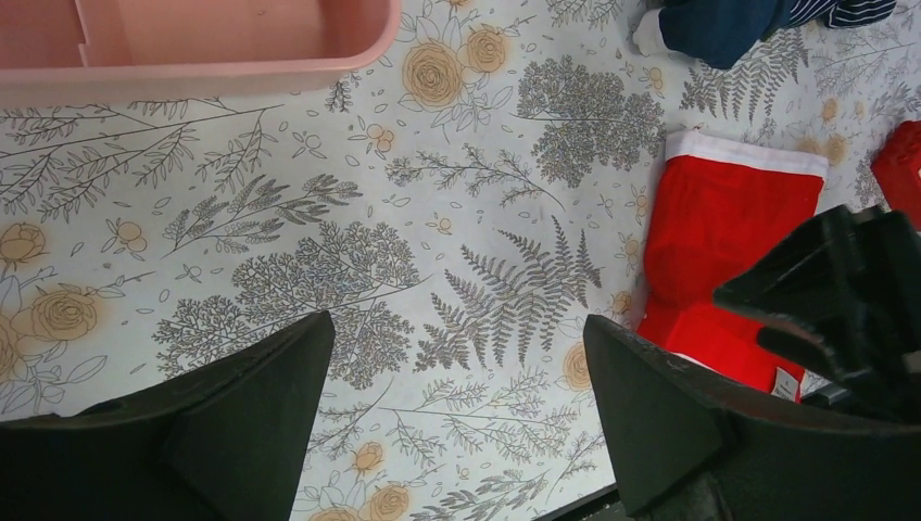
(1) If arms enter from the left and right edges of the photo and the nearer arm always does the grasp, should the left arm take the red cloth at (736,194)?
Solution: No.
(2) Suppose two copies of the pink tray at (90,51) slid sideways at the same speed in opposite directions. Which way, right or left, is the one that exits the photo first going?
Solution: Left.
(3) If the image is split into two equal columns numbered 0 and 1 from the left, which holds the red cloth at (736,194), column 0 or column 1?
Solution: Column 1.
(4) Suppose a toy car drives from the pink tray at (90,51) straight to the photo's right side. Does it have to cross the middle of the photo?
Solution: Yes.
